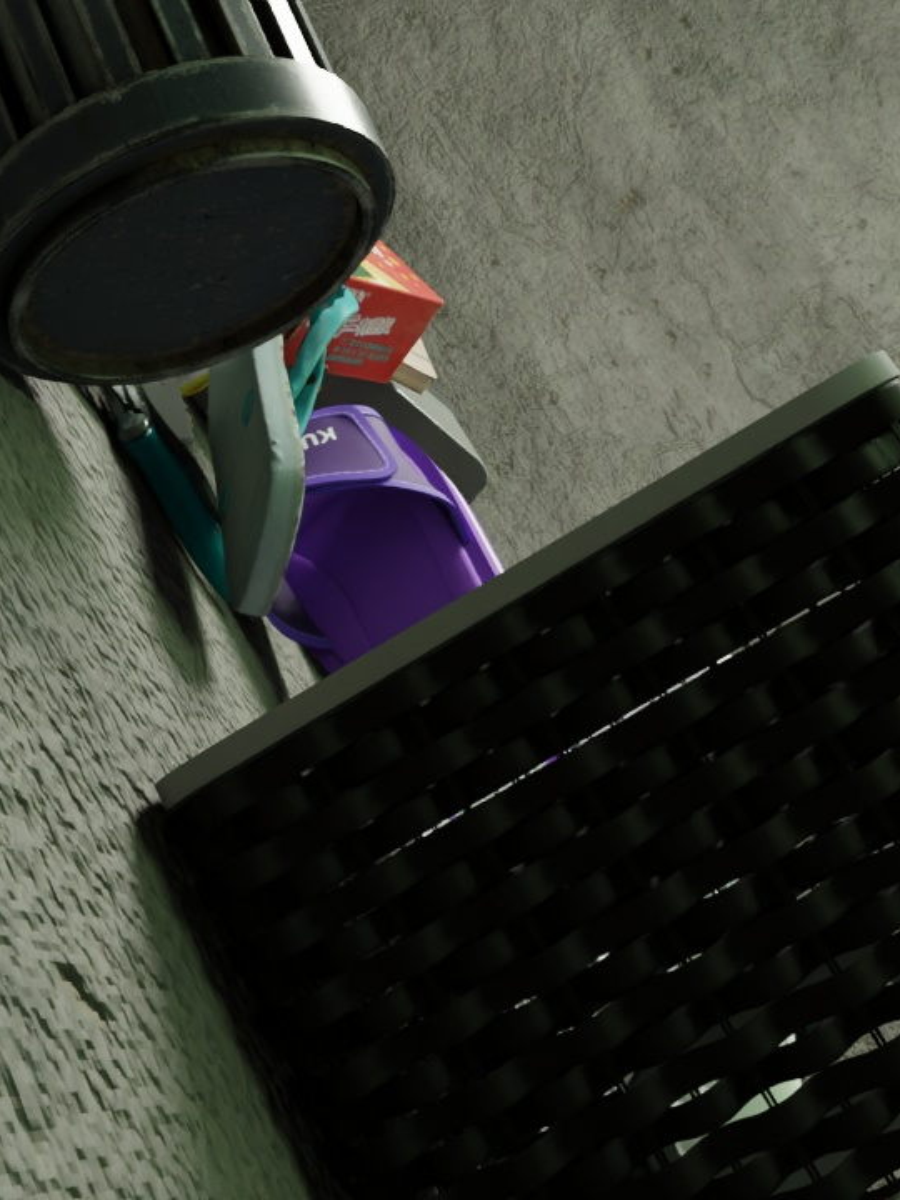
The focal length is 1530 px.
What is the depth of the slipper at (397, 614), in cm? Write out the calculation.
Edges: (341, 405), (184, 799)
Real size parallel to the image plane ≈ 19.1 cm
Apparent size = sqrt((341 - 184)^2 + (799 - 405)^2) = 424 px
Depth = focal length * real size / apparent size = 1530 * 19.1 / 424 = 68.9 cm
